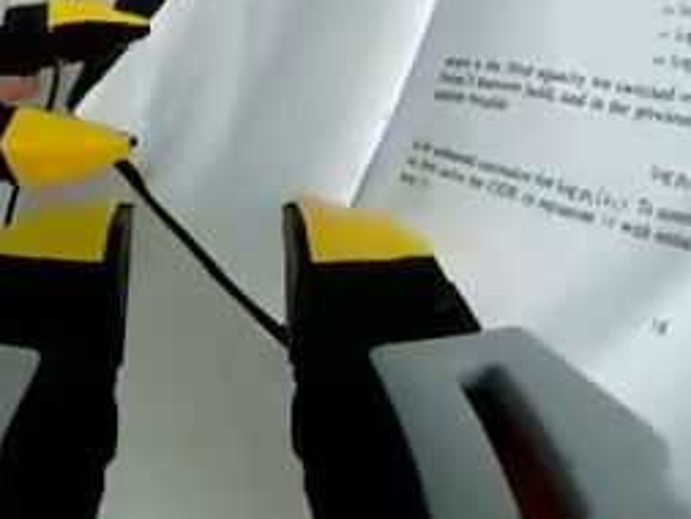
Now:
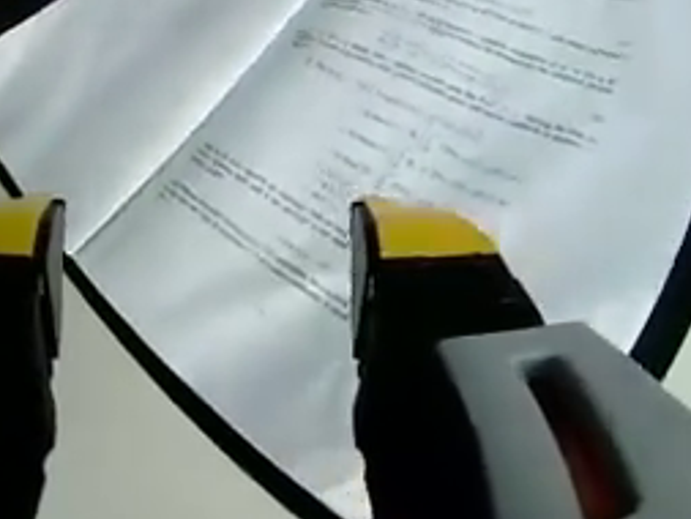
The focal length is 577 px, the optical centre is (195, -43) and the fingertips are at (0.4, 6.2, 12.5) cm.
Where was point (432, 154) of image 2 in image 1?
out of view
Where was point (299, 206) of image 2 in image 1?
[662, 97]
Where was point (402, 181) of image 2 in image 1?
out of view
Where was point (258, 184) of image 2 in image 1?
[572, 90]
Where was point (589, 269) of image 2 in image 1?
out of view
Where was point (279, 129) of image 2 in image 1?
out of view
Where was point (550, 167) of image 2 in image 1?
out of view
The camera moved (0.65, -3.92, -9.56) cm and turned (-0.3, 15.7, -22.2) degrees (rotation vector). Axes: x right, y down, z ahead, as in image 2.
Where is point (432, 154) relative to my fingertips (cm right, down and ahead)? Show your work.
Match in image 1: out of view, so can't triangulate
Depth by eye ≈ 17.3 cm
Right of the camera ≈ 7.9 cm
Down from the camera ≈ 6.6 cm
From the fingertips = (right, down, depth) − fingertips = (7.9, 6.6, 17.3) − (0.4, 6.2, 12.5) = (7.5, 0.4, 4.8) cm
Between the fingers? no
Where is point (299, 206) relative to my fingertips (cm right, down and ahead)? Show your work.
Match in image 1: (662, 97)
Lens distortion: too large to triangulate
Depth by eye ≈ 18.3 cm
Right of the camera ≈ 3.6 cm
Down from the camera ≈ 8.6 cm
From the fingertips = (right, down, depth) − fingertips = (3.6, 8.6, 18.3) − (0.4, 6.2, 12.5) = (3.2, 2.4, 5.8) cm
Between the fingers? no
